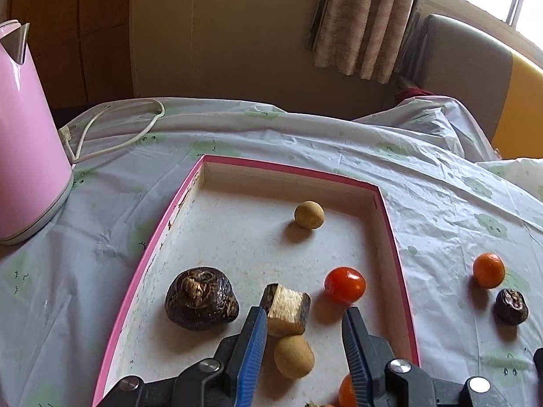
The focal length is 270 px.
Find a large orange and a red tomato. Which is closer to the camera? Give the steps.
Large orange: pixel (490, 271), depth: about 22.7 cm
Red tomato: pixel (345, 285), depth: about 19.0 cm
Comparison: 19.0 < 22.7
Closer to the camera: red tomato
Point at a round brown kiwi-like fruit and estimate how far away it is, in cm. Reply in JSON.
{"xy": [200, 301], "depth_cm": 15.5}
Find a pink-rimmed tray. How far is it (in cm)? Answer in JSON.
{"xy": [227, 219], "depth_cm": 23.9}
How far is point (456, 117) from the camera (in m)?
0.659
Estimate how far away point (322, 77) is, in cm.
105.2
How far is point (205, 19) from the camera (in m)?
0.901
